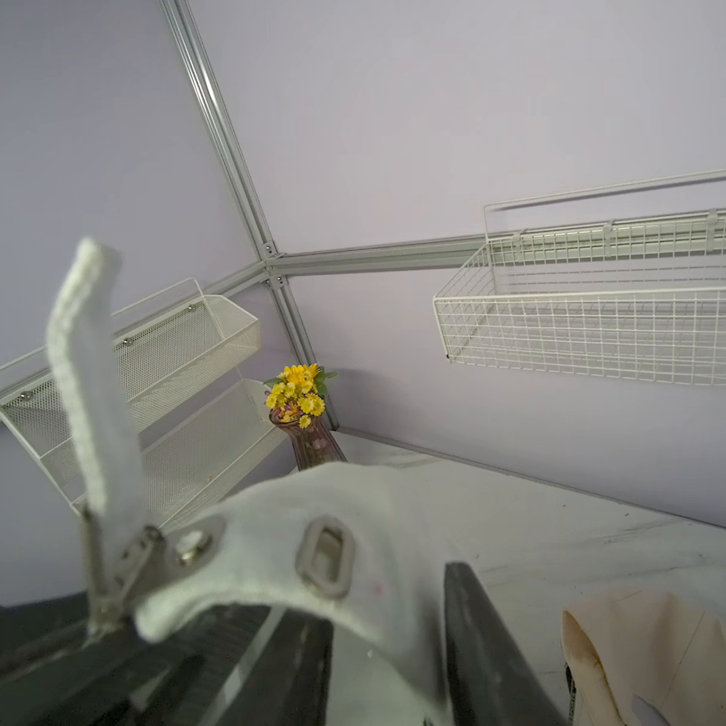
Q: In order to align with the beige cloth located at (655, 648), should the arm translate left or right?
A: For alignment with the beige cloth located at (655, 648), the direction of travel is right.
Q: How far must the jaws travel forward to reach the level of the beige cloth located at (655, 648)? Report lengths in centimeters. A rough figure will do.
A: Only counting the approach direction, the beige cloth located at (655, 648) is forward of the fingertip plane by 17 centimeters.
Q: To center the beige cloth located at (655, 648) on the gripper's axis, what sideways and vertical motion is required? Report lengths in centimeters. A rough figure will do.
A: In the gripper's frame, pointing the fingers straight at the beige cloth located at (655, 648) calls for a shift of 25 centimeters to the right and 31 centimeters down.
